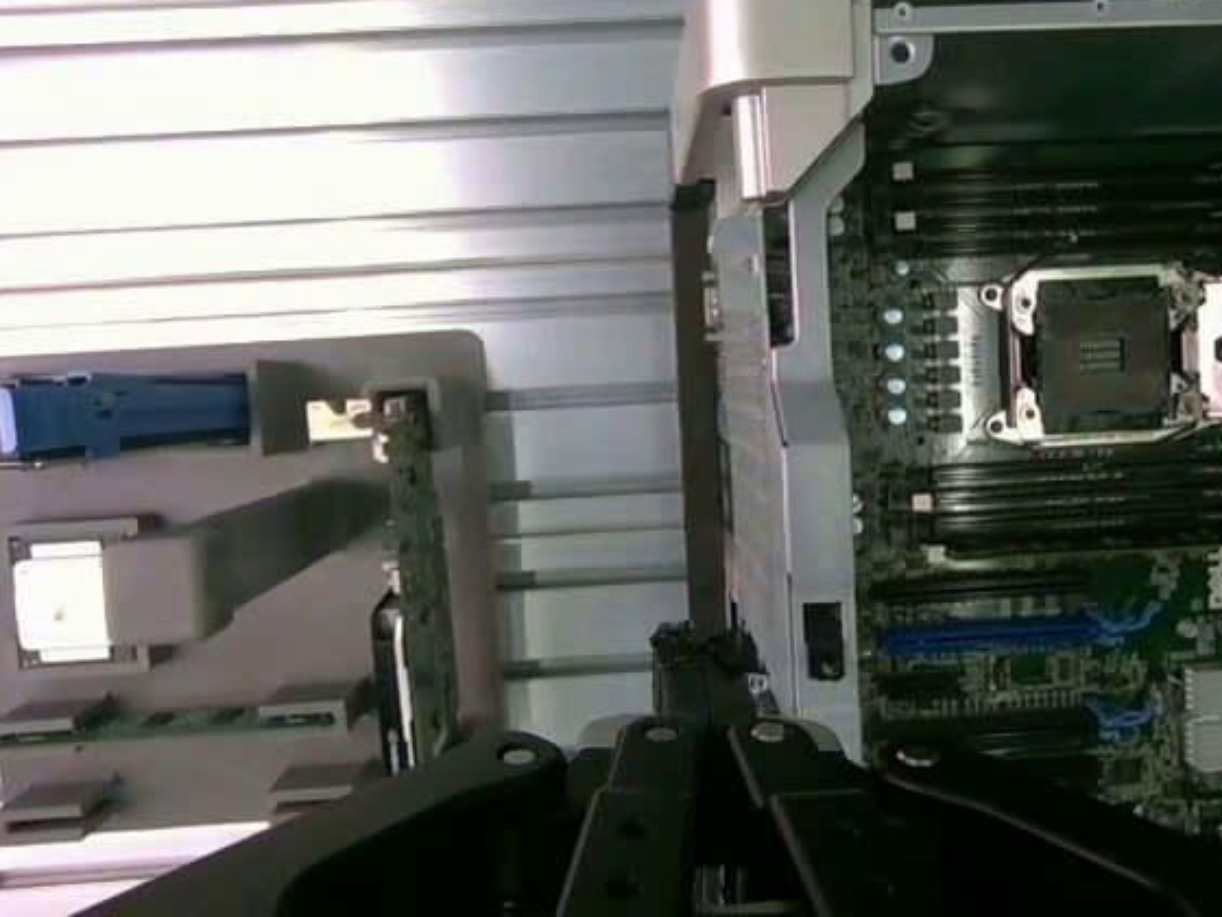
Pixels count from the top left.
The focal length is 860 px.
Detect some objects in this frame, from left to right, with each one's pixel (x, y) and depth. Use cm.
- green circuit board: [426, 656]; 31.1 cm
- blue plastic connector: [1085, 627]; 36.0 cm
- blue plastic connector: [1113, 721]; 35.8 cm

